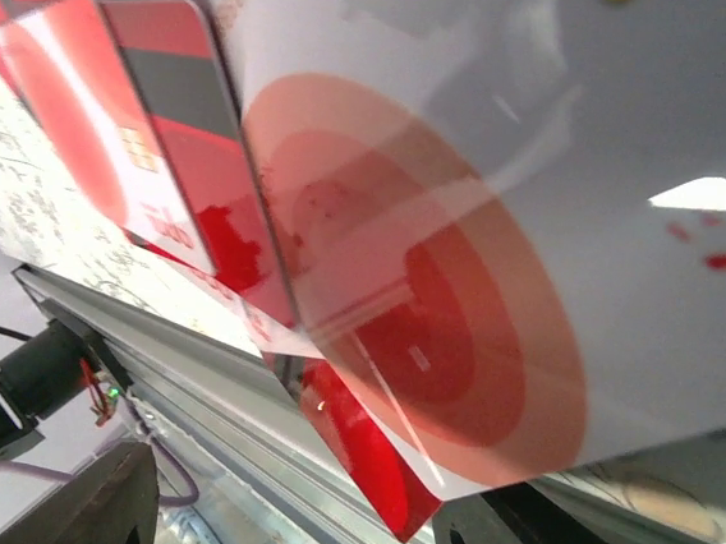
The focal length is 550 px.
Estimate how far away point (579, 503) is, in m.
0.073
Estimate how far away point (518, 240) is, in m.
0.054
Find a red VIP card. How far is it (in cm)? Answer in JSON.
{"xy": [55, 44], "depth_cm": 11.5}
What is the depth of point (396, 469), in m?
0.098
